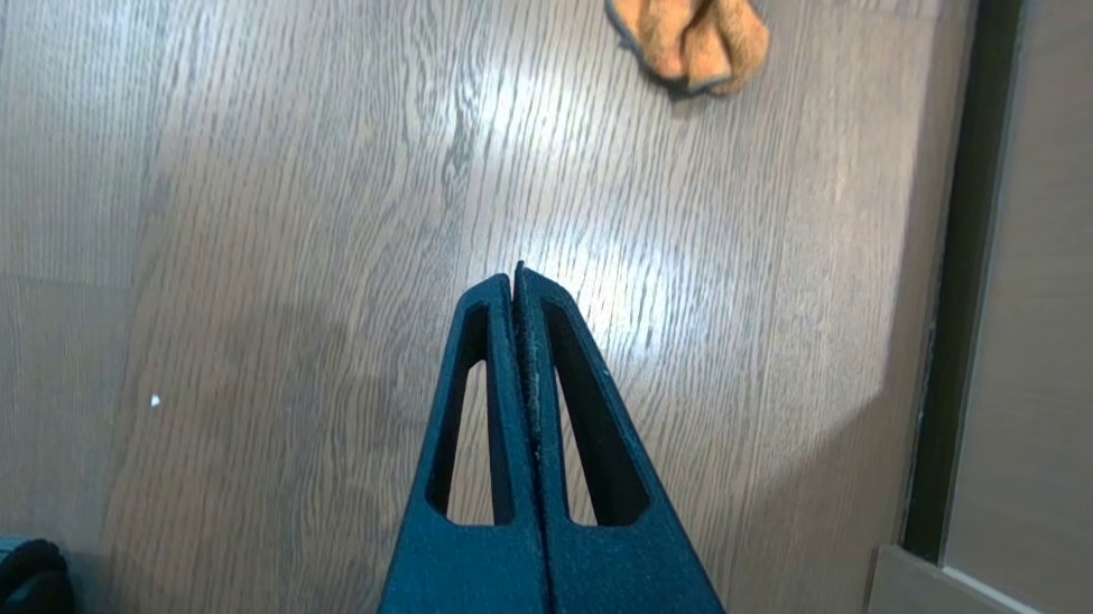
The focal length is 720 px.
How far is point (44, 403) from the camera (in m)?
0.574
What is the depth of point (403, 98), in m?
0.573
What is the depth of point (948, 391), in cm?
53.9
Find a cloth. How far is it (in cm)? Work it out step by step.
Pixel: (688, 10)
Endpoints: (607, 7), (755, 7)
Size in the image = 755 - 607 = 148 px
True size ≈ 11.1 cm
Depth = focal length × true size / size in the image = 720 × 11.1 / 148 = 54.0 cm
